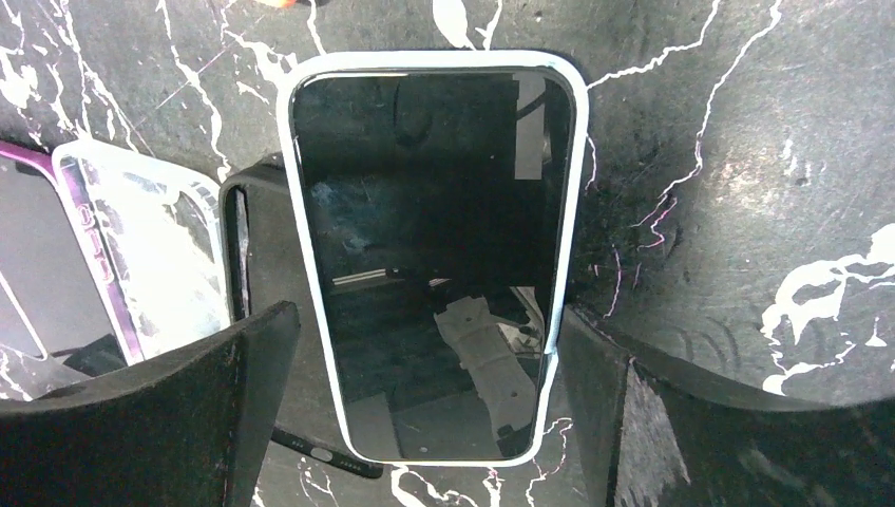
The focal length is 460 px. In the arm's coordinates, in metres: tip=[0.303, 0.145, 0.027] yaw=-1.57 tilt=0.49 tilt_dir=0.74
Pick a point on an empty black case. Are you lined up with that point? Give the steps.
Empty black case: pixel (269, 255)
Going straight down, the gripper lands at: (424, 312)
Gap right in the image ≈ -0.068 m
Gap up in the image ≈ 0.003 m
Image right, in the arm's axes = (cos(yaw), sin(yaw)) = (cos(-1.57), sin(-1.57)) = (0.001, -1.000)
Image up, in the arm's axes = (-sin(yaw), cos(yaw)) = (1.000, 0.001)
Move = gap right * image right + gap up * image up = -0.068 * (0.001, -1.000) + 0.003 * (1.000, 0.001) = (0.003, 0.068) m
Target = tip + move = (0.303, 0.145) + (0.003, 0.068) = (0.306, 0.213) m
Length of the move = sqrt(0.003^2 + 0.068^2) = 0.068 m
Lined up (within 0.02 m)? 0.068 >= 0.02, so no
